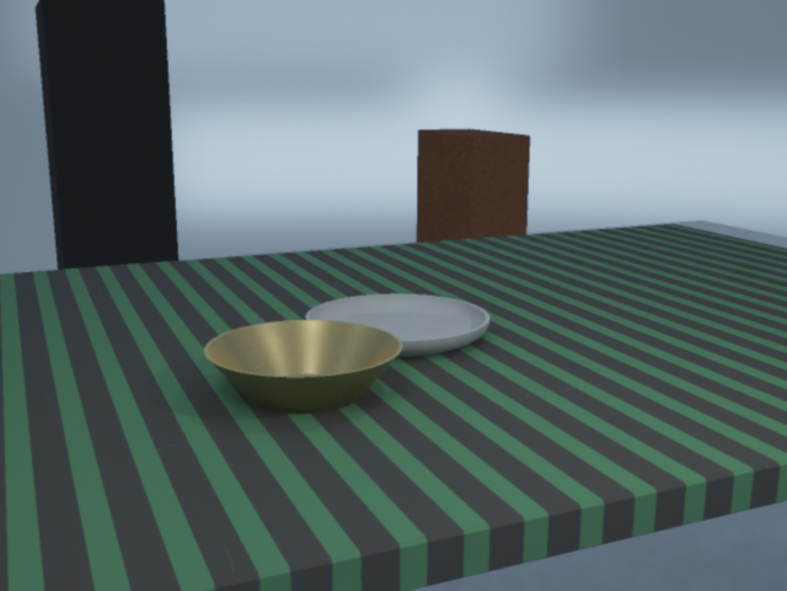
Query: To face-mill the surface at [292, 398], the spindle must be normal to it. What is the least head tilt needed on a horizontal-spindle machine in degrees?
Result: ~40 deg
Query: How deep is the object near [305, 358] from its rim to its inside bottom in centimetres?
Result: ~3.8 cm
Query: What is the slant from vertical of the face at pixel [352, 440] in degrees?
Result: ~90 deg
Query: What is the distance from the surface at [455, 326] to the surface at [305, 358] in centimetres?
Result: ~18.6 cm
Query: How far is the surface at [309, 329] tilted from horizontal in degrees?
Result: ~52 deg
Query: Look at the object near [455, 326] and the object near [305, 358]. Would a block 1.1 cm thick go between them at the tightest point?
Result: yes
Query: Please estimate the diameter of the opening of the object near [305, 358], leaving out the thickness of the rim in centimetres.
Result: ~14.8 cm
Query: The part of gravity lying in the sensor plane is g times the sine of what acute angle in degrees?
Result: ~76 deg
